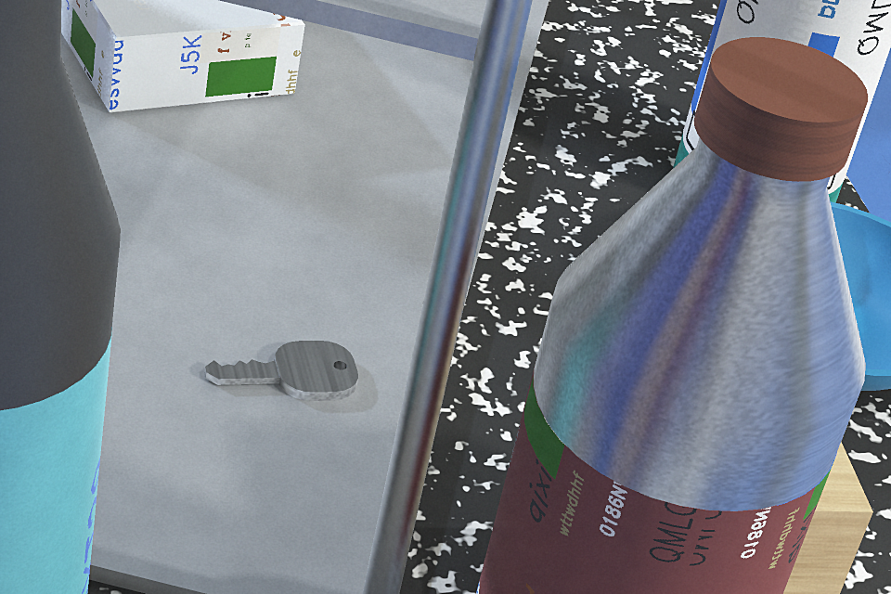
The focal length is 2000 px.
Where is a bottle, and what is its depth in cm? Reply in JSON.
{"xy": [697, 356], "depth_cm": 37.9}
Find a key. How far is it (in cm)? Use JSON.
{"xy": [296, 371], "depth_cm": 57.9}
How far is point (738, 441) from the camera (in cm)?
38.2
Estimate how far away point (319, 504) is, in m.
0.541
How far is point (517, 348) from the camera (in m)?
0.620
